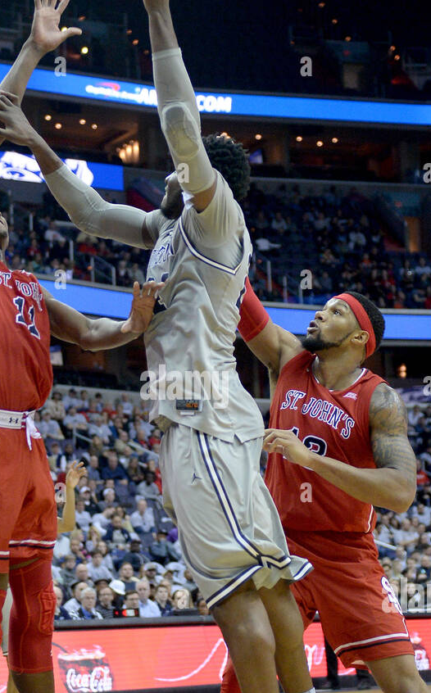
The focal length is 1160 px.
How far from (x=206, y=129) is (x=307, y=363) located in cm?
2951

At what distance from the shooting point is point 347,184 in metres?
35.3

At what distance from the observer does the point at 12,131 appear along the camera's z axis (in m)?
4.32

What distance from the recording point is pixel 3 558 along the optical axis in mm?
4080

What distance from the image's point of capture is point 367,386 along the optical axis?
201 inches

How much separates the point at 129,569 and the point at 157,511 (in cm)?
529

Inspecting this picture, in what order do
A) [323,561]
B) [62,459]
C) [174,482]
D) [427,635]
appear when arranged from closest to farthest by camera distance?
[174,482]
[323,561]
[427,635]
[62,459]

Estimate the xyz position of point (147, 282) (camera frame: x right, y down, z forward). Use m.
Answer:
(-0.25, -0.23, 4.18)

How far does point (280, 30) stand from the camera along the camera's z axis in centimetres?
3679

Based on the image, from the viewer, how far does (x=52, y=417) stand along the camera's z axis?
21.9 meters

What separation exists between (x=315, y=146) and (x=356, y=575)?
33.6 meters

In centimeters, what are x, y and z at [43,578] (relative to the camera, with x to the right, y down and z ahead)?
(-68, 91, 450)

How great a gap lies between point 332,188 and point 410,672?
31.4 meters

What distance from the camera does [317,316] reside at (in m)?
5.13

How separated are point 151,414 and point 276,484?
36.7 inches

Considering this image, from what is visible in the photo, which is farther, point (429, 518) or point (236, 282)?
point (429, 518)

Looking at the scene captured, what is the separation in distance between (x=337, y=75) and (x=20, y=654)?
34418 mm

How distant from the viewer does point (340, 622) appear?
15.4ft

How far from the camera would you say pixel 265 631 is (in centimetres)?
393

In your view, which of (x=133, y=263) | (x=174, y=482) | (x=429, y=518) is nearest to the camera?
(x=174, y=482)

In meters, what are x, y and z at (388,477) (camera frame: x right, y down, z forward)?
(0.68, 0.51, 4.51)

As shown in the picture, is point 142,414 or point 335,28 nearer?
point 142,414
